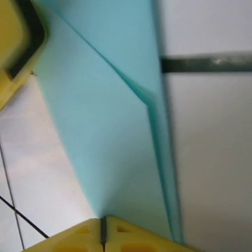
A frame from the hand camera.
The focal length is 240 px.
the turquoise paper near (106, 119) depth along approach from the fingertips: 0.005m.
